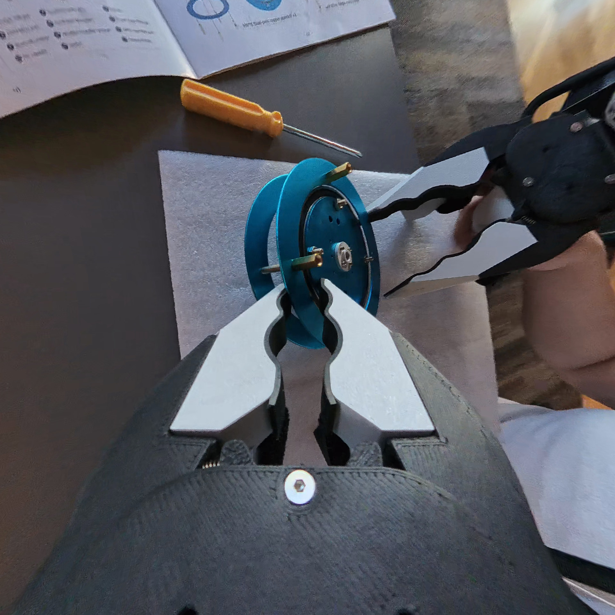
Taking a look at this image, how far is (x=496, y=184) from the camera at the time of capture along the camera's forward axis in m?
0.190

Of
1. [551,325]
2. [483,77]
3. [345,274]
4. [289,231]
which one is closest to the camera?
[289,231]

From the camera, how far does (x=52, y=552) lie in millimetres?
153

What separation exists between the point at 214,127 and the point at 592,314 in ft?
1.333

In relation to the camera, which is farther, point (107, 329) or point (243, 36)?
point (243, 36)

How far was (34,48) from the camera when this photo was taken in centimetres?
14.0

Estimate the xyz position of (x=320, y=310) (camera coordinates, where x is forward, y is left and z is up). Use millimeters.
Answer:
(132, -7, -1)

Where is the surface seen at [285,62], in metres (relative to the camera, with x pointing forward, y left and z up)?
(0.210, 0.018, 0.199)

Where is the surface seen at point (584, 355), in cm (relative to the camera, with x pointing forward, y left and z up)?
(30.2, -32.4, -5.6)

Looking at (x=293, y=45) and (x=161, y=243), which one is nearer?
(x=161, y=243)

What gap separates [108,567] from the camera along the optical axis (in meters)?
0.041

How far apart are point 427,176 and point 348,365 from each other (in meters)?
0.179

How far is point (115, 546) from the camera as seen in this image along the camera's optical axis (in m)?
0.043

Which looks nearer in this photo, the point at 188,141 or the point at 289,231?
the point at 289,231

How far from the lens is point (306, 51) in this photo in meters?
0.217

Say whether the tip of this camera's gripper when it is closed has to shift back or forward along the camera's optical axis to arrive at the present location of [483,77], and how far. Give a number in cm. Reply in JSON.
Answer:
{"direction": "forward", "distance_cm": 118.5}

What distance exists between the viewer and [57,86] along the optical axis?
14.4 cm

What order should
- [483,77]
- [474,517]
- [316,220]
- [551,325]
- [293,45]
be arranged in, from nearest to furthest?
[474,517]
[316,220]
[293,45]
[551,325]
[483,77]

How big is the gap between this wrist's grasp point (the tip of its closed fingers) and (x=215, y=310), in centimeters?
7.5

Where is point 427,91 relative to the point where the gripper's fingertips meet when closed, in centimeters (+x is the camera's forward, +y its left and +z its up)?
(104.8, -55.7, 99.1)

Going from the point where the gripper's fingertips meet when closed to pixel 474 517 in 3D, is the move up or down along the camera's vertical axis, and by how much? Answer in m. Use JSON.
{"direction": "down", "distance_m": 0.052}

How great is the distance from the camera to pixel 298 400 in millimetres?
205

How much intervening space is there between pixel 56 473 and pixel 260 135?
0.863 feet

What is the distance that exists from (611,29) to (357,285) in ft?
10.748

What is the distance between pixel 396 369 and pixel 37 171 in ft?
0.736

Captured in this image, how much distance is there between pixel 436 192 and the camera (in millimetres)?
196

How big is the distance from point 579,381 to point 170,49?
1.751ft
